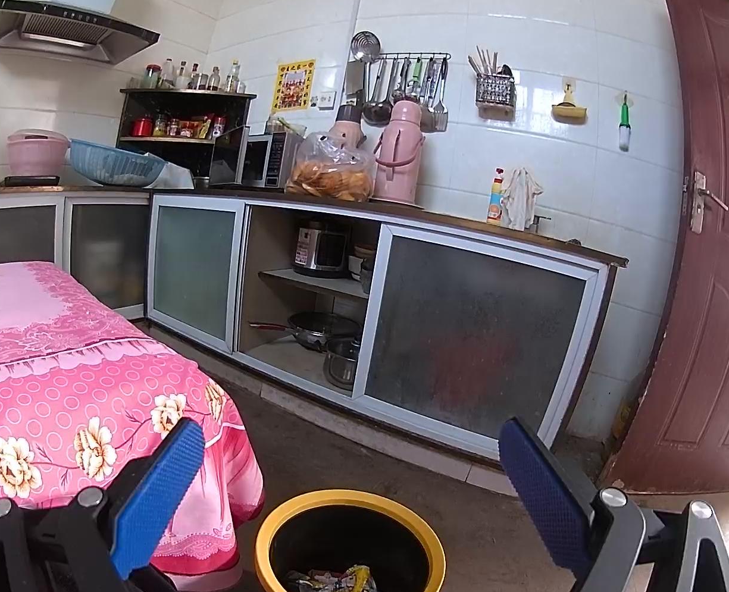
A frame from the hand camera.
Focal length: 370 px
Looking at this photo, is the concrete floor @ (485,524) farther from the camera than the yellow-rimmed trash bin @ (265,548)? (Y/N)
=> Y
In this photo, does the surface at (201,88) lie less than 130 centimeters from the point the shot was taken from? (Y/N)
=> N
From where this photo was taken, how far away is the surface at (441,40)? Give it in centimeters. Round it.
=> The surface at (441,40) sits about 136 centimeters away.
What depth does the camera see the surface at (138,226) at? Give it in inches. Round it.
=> Around 57 inches.
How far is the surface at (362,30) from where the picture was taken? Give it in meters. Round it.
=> I'd say 1.51 meters.
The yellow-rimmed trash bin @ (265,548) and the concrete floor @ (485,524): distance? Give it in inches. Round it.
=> 27 inches
